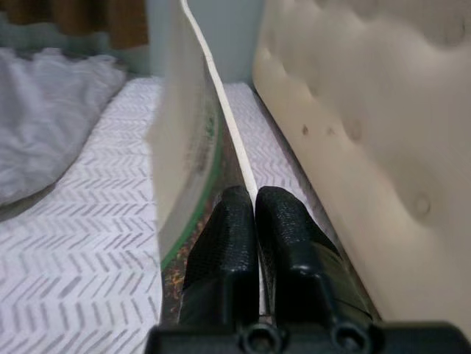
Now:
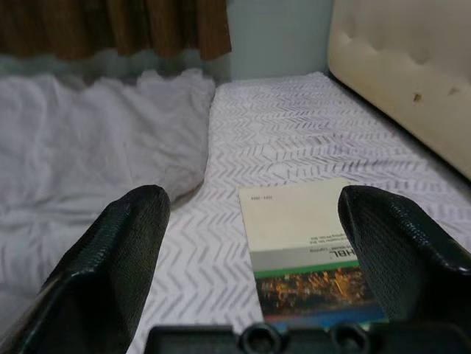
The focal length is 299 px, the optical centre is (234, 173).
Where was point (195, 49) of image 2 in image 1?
[108, 34]
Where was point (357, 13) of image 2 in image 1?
[277, 31]
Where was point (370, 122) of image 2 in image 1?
[271, 146]
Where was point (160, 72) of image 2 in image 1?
[65, 52]
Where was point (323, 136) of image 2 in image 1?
hidden
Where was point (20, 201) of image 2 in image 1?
out of view
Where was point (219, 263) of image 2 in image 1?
[10, 304]
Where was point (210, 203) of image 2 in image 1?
[46, 219]
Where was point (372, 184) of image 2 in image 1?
hidden
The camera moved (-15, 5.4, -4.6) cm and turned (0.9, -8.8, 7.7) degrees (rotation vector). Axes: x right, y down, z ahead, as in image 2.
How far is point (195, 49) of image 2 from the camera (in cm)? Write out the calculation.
In image 1: (108, 34)
Lens distortion: small
With the camera's turn undone = (108, 34) rotated by (-0.9, 8.8, -7.7) degrees = (144, 61)
Parallax in x = 144 - 195 = -51 px
Pixels from centre = 144 - 234 = -90 px
Depth = (focal length * move right - pixels from centre * move ahead) / parallax = (299 * (-15) - (-90) * (-4.6)) / (-51) = (-4485 - 414) / (-51) = -4899 / (-51) = 96.1 cm
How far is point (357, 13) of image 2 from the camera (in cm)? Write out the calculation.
In image 1: (277, 31)
Lens distortion: small
With the camera's turn undone = (277, 31) rotated by (-0.9, 8.8, -7.7) degrees = (305, 25)
Parallax in x = 305 - 357 = -52 px
Pixels from centre = 305 - 234 = 71 px
Depth = (focal length * move right - pixels from centre * move ahead) / parallax = (299 * (-15) - 71 * (-4.6)) / (-52) = (-4485 - (-326.6)) / (-52) = -4158.4 / (-52) = 80.0 cm
